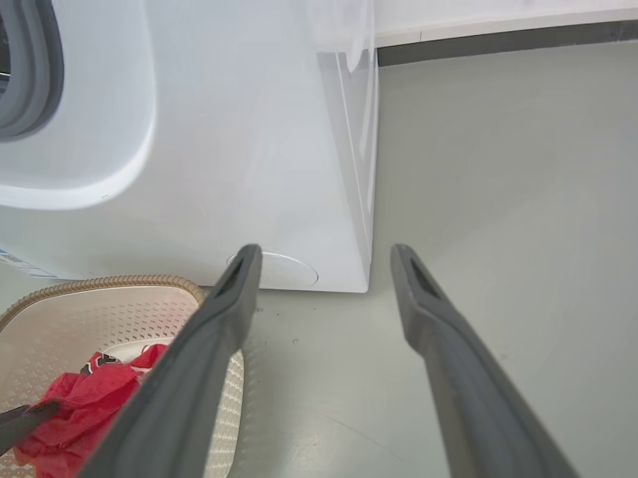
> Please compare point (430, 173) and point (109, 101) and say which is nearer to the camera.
Point (109, 101).
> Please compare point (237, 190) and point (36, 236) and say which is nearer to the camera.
Point (237, 190).
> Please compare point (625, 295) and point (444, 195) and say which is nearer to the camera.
Point (625, 295).
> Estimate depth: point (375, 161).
61.6 cm.
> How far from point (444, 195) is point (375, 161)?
14.6 cm.
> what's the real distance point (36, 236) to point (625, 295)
75.8 cm.
